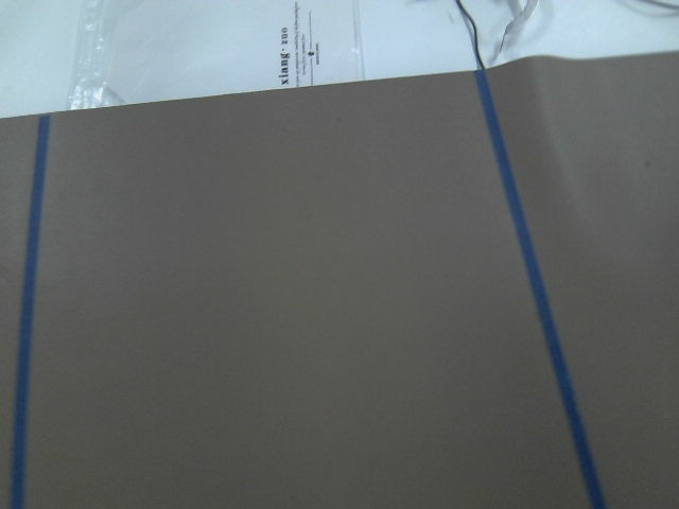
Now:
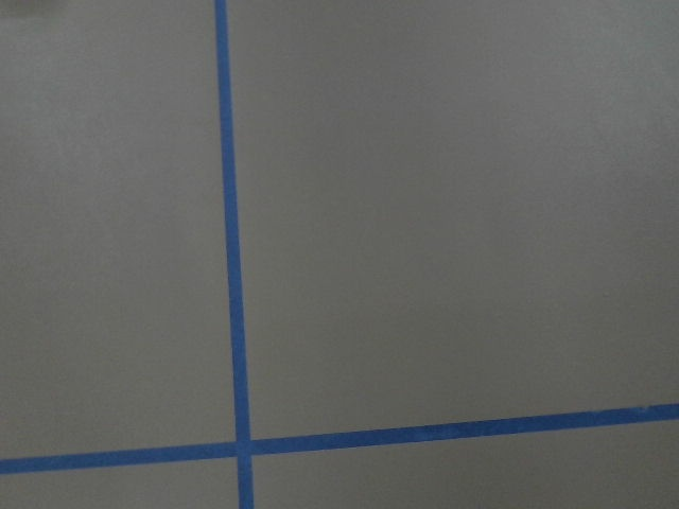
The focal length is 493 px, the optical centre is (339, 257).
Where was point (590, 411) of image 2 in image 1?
out of view
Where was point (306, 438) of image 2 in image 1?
out of view
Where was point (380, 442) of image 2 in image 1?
out of view
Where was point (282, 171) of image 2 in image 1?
[88, 322]
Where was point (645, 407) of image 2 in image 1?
out of view
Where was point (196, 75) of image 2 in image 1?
[17, 228]
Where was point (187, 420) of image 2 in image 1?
out of view
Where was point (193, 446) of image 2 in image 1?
out of view
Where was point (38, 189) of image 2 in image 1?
out of view
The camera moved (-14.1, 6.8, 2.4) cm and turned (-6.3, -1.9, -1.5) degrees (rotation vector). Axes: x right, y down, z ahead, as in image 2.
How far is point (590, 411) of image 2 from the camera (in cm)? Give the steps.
Same point in image 1: out of view, so can't triangulate
Estimated depth ≈ 32.2 cm
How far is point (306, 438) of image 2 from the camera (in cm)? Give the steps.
Same point in image 1: out of view, so can't triangulate
Estimated depth ≈ 33.0 cm
